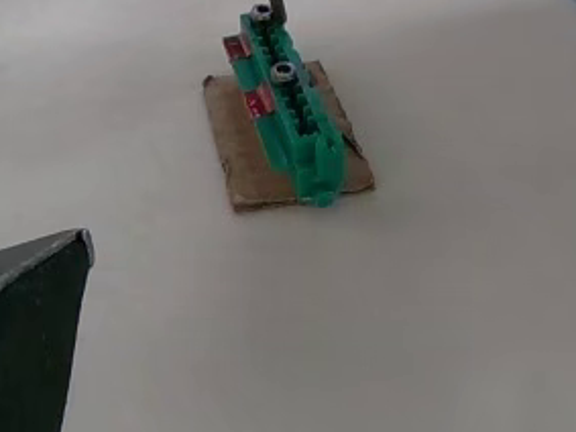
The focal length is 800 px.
Query: Let's figure out how wide the green bit holder is. Answer in millimeters. Reply in plain English.
Result: About 15 millimetres.
Query: distance from camera to the green bit holder, in millimeters? Reply in plain English.
Result: Roughly 146 millimetres.
